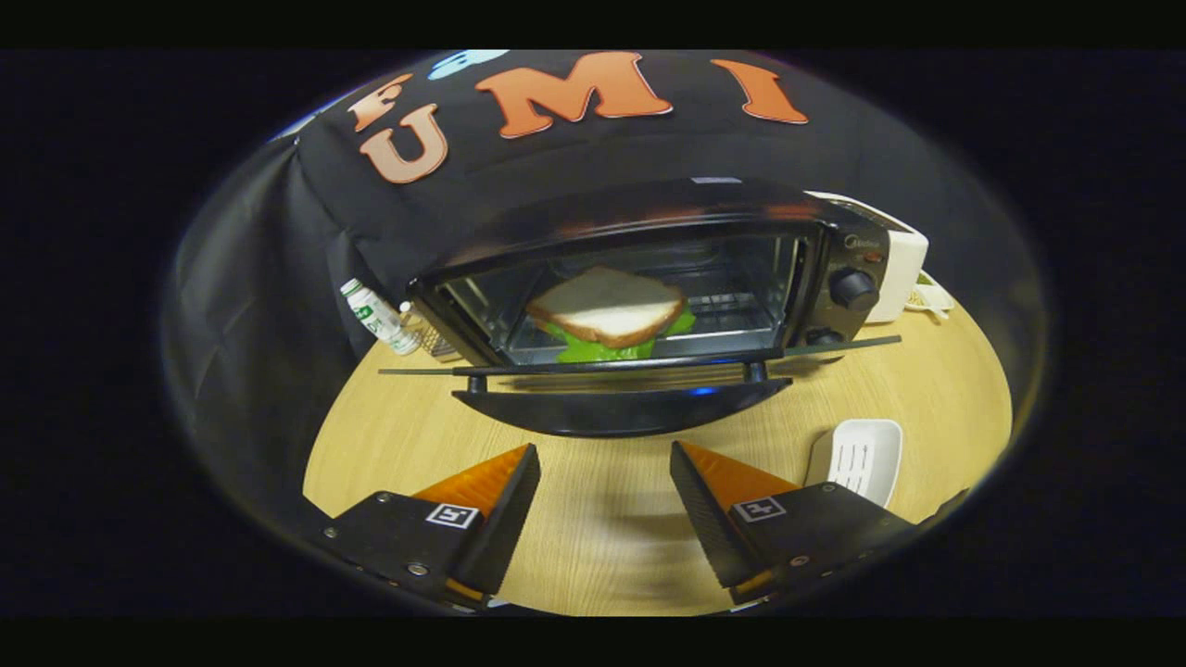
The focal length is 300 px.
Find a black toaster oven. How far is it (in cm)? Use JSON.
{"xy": [809, 276], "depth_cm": 15.5}
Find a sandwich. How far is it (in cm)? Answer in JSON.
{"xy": [611, 308], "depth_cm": 25.5}
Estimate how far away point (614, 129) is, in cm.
44.2
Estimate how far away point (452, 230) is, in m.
0.69
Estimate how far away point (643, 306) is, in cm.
24.8
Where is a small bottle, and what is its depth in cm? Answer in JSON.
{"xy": [376, 313], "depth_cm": 41.0}
